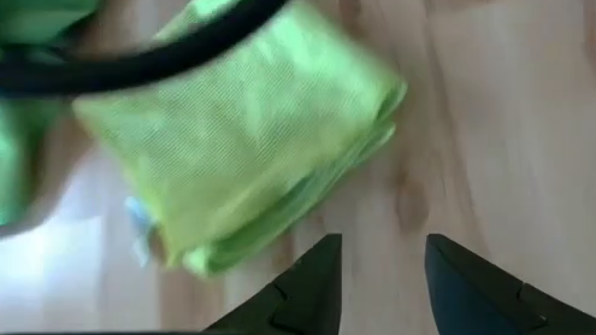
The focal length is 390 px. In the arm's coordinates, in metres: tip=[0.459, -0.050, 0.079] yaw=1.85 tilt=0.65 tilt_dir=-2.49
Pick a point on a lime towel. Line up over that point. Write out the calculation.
Lime towel: pixel (243, 146)
Where the gripper would land: (424, 267)
Offset right in the picture ≈ -0.081 m
Offset up in the picture ≈ 0.058 m
Picture right, in the arm's axes = (cos(yaw), sin(yaw)) = (cos(1.85), sin(1.85)) = (-0.276, 0.961)
Picture up, in the arm's axes = (-sin(yaw), cos(yaw)) = (-0.961, -0.276)
Move = offset right × picture right + offset up × picture up = -0.081 × (-0.276, 0.961) + 0.058 × (-0.961, -0.276) = (-0.033, -0.094) m
New position = tip + move = (0.459, -0.050) + (-0.033, -0.094) = (0.426, -0.144) m
Length of the move = √((-0.033)² + (-0.094)²) = 0.100 m
Lined up before the move (within 0.02 m)? 0.100 ≥ 0.02, so no
